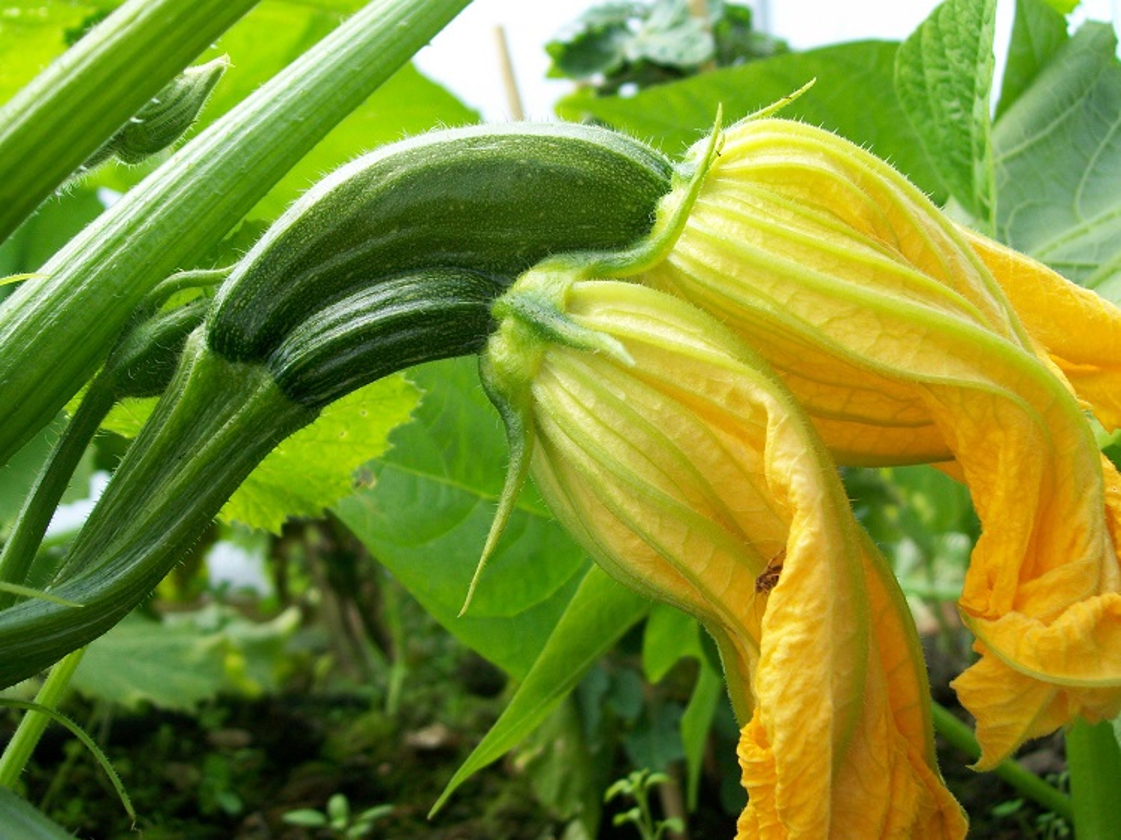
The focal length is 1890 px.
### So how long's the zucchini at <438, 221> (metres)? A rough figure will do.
Around 0.10 metres

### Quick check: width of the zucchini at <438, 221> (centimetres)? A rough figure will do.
Around 4 centimetres

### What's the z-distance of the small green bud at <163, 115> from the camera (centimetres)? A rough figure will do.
Around 45 centimetres

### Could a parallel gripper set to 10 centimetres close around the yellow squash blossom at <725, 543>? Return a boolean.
True

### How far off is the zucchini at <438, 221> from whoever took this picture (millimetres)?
Around 406 millimetres

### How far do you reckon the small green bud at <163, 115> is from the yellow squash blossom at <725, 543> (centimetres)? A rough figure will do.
Around 17 centimetres

